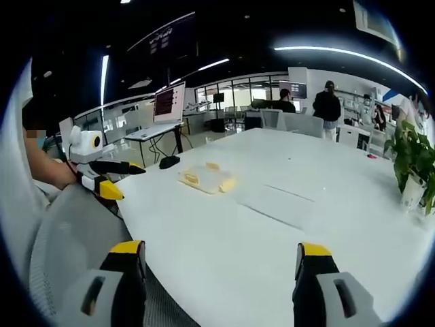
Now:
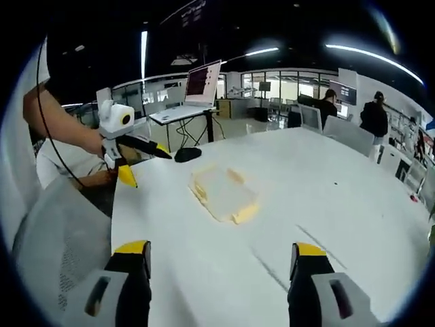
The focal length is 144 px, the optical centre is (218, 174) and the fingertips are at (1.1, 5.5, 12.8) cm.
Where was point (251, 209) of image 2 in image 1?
[231, 181]
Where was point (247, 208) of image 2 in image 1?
[228, 181]
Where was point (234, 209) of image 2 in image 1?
[219, 182]
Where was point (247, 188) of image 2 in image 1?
[224, 172]
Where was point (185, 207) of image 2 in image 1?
[181, 192]
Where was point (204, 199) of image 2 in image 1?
[195, 183]
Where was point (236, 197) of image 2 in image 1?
[218, 177]
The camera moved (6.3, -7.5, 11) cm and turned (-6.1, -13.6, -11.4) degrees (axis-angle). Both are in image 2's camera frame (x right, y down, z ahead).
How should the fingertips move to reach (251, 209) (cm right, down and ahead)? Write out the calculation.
Same point in image 1: (231, 181)
Lens distortion: small
With the camera's turn undone = (231, 181) rotated by (6.1, 13.6, 11.4) degrees = (266, 172)
Parallax in y = 172 - 209 = -37 px
Pixels from centre = 172 - 174 = -2 px
Depth = (focal length · move down - pixels from centre · move ahead) / parallax = (144 · (-7.5) - (-2) · 11) / (-37) = (-1080 - (-22)) / (-37) = -1058 / (-37) = 28.6 cm
Right of the camera ≈ 6.9 cm
Down from the camera ≈ 7.3 cm
Offset = (right, down, depth) - fingertips = (6.9, 7.3, 28.6) - (1.1, 5.5, 12.8) = (5.8, 1.8, 15.8) cm
Between the fingers? no
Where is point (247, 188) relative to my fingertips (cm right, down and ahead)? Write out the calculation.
Same point in image 1: (224, 172)
Lens distortion: small
With the camera's turn undone = (224, 172) rotated by (6.1, 13.6, 11.4) degrees = (261, 161)
Parallax in y = 161 - 188 = -27 px
Pixels from centre = 161 - 174 = -13 px
Depth = (focal length · move down - pixels from centre · move ahead) / parallax = (144 · (-7.5) - (-13) · 11) / (-27) = (-1080 - (-143)) / (-27) = -937 / (-27) = 34.7 cm
Right of the camera ≈ 7.2 cm
Down from the camera ≈ 3.4 cm
Offset = (right, down, depth) - fingertips = (7.2, 3.4, 34.7) - (1.1, 5.5, 12.8) = (6.1, -2.1, 21.9) cm
Between the fingers? no
